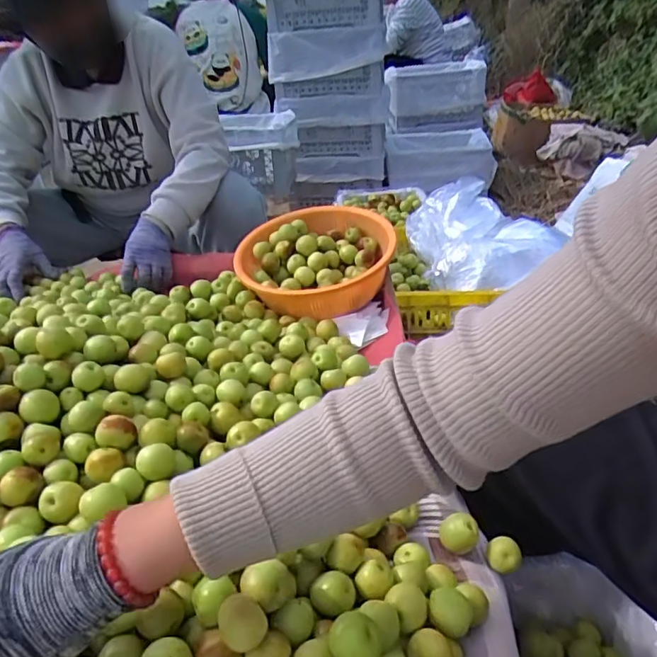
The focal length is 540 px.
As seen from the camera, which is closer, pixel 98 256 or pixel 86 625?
pixel 86 625

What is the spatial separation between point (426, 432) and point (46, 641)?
235mm

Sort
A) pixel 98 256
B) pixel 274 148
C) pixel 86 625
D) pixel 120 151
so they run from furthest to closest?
pixel 274 148
pixel 98 256
pixel 120 151
pixel 86 625

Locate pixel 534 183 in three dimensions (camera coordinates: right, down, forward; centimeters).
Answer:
(89.2, -63.1, 231.9)

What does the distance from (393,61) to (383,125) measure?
0.600 m

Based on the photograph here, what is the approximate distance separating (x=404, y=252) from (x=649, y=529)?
937 millimetres

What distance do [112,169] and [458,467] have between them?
1.259 metres

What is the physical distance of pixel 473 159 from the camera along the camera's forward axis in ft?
7.146

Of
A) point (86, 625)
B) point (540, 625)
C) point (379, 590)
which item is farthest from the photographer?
point (540, 625)

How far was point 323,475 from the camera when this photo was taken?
31.5cm

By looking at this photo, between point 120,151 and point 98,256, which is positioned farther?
point 98,256

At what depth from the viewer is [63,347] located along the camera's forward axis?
61.7 cm

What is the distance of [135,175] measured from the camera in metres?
1.324

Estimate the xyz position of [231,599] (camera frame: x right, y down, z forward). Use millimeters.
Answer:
(-66, 185, 365)

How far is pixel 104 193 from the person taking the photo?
1.376 m

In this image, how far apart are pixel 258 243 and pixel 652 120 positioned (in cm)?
214.4

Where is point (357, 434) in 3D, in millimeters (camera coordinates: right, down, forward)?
(18, 63, 320)

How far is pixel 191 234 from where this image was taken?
3.951 ft

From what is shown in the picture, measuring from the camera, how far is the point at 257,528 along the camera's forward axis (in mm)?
307

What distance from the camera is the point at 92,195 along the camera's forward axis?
1404 mm

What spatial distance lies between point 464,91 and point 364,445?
7.770ft

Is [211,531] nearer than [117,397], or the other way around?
[211,531]

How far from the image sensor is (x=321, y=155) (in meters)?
2.206
